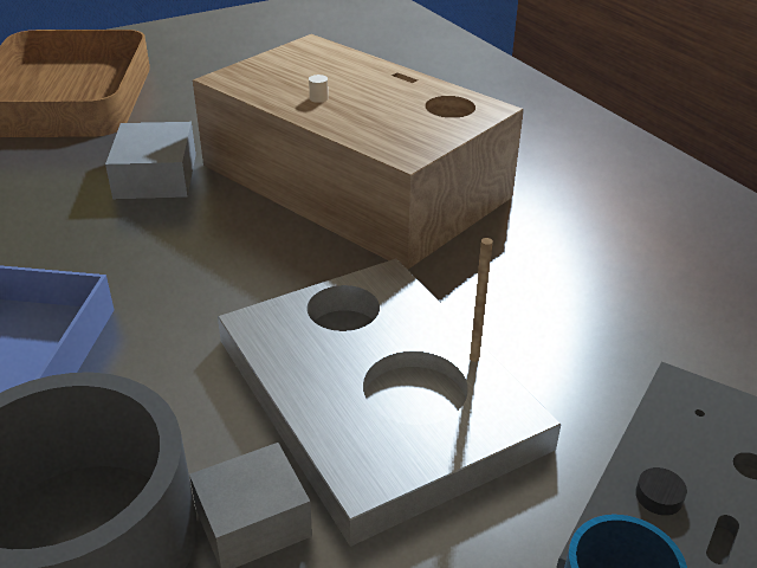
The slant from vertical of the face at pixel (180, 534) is 0°.
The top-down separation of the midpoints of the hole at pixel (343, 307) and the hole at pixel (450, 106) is 5.9 inches.
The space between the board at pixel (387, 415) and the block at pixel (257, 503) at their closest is 0.4 inches.
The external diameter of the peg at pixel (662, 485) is 0.7 inches.
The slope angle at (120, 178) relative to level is 90°.
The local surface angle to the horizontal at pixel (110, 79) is 0°.
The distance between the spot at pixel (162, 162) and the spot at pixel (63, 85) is 7.9 inches.
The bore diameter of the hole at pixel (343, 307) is 1.4 inches.
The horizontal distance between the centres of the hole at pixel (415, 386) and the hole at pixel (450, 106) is 7.7 inches.
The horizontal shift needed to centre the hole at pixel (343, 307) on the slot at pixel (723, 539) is 7.9 inches.
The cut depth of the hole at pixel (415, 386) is 0.4 inches.
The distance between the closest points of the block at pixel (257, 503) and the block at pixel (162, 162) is 9.5 inches.
